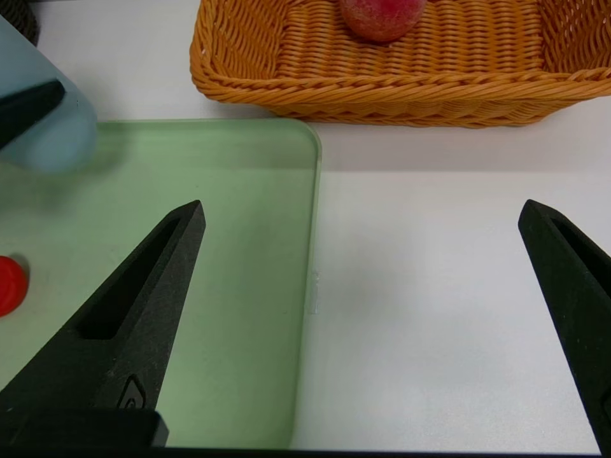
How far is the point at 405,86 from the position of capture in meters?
0.25

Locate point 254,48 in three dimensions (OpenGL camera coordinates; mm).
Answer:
(-42, 152, -348)

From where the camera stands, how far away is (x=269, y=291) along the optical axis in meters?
0.31

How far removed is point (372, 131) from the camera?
0.35 m

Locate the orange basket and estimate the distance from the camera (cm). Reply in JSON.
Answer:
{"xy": [422, 95], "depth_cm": 25.3}

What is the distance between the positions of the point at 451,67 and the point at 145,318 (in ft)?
1.11

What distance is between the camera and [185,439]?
0.938 feet

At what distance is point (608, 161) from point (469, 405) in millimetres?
214

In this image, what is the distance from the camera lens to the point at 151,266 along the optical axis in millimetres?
92

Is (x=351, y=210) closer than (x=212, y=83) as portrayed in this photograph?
No

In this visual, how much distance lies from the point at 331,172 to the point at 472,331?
0.16 meters

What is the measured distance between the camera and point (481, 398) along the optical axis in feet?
0.86

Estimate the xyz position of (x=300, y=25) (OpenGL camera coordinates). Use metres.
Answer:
(-0.004, 0.186, -0.378)

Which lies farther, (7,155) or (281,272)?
(281,272)

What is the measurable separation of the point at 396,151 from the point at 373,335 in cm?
15.0

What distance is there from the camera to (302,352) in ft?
0.95

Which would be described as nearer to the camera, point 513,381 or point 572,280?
point 572,280

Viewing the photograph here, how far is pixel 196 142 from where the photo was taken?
371mm
